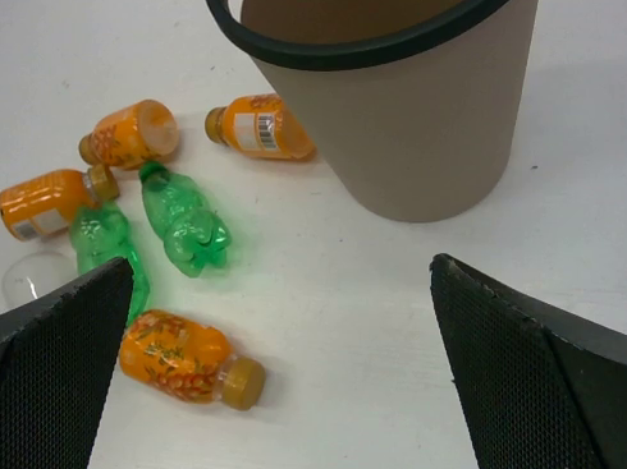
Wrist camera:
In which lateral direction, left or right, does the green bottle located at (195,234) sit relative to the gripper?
left
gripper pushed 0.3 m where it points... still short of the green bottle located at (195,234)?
nope
